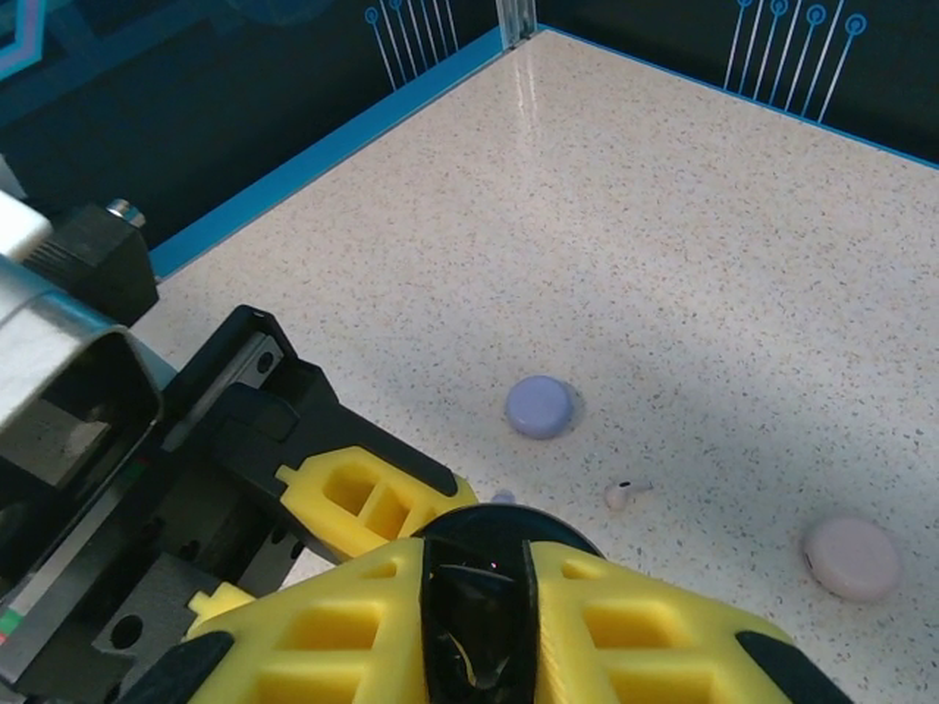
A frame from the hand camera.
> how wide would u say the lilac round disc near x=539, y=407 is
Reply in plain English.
A gripper closing on the lilac round disc near x=539, y=407 needs an opening of about 1.9 inches.
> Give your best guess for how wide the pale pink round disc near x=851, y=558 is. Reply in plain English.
A grasp on the pale pink round disc near x=851, y=558 requires a jaw opening of about 2.0 inches.
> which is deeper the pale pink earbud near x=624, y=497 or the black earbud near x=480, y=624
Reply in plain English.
Comparing how far the pale pink earbud near x=624, y=497 and the black earbud near x=480, y=624 are from the camera, the farther is the pale pink earbud.
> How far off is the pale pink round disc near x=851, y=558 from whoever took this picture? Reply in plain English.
The camera is separated from the pale pink round disc near x=851, y=558 by 13.1 inches.
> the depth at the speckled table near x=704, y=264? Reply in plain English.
The speckled table near x=704, y=264 has a depth from the camera of 19.5 inches.
